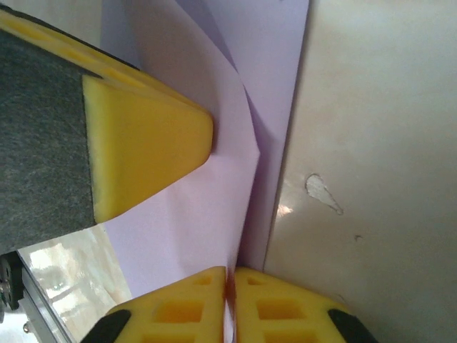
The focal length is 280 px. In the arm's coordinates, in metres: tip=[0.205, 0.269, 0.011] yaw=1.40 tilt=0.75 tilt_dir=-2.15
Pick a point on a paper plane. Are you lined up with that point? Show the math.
Paper plane: at (215, 215)
Spot straight below the gripper: (235, 277)
Gap right in the picture ≈ -0.008 m
Gap up in the picture ≈ 0.020 m
Picture right, in the arm's axes = (cos(yaw), sin(yaw)) = (cos(1.40), sin(1.40)) = (0.170, 0.985)
Picture up, in the arm's axes = (-sin(yaw), cos(yaw)) = (-0.985, 0.170)
Move = gap right × picture right + gap up × picture up = -0.008 × (0.170, 0.985) + 0.020 × (-0.985, 0.170) = (-0.021, -0.004) m
Goal = tip + move = (0.205, 0.269) + (-0.021, -0.004) = (0.184, 0.265) m
Length of the move = √((-0.021)² + (-0.004)²) = 0.021 m
Lined up (within 0.02 m)? 0.021 ≥ 0.02, so no
